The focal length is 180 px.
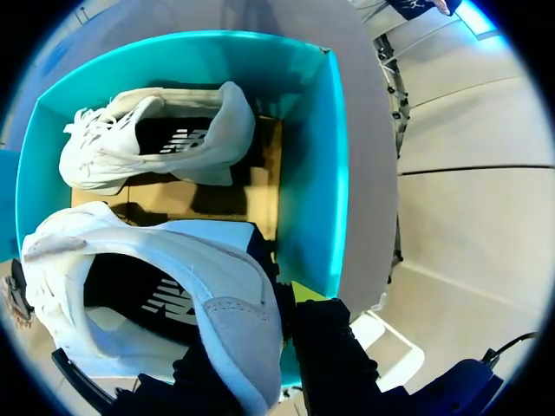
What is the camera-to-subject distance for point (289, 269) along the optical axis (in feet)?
0.625

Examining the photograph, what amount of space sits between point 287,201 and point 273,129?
105 millimetres

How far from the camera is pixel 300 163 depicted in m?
0.170

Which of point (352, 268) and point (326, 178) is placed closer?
point (326, 178)

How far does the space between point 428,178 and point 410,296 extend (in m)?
0.788

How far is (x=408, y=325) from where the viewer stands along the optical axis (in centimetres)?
79.3

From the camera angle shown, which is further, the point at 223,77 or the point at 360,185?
the point at 360,185

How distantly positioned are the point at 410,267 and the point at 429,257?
0.218 meters

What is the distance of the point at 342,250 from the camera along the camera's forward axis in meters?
0.112

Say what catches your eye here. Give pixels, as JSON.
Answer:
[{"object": "held sneaker", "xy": [130, 261]}]

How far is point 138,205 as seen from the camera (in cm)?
19.6

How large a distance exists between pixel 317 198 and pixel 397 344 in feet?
3.948

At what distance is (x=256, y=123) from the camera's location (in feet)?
0.740

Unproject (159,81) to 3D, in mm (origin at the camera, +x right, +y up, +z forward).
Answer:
(-122, 138, 126)

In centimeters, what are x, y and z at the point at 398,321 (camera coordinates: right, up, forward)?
(83.9, -75.3, 88.0)

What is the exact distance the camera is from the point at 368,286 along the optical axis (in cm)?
29.6

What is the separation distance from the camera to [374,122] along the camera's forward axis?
279mm

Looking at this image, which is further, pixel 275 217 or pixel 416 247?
pixel 416 247
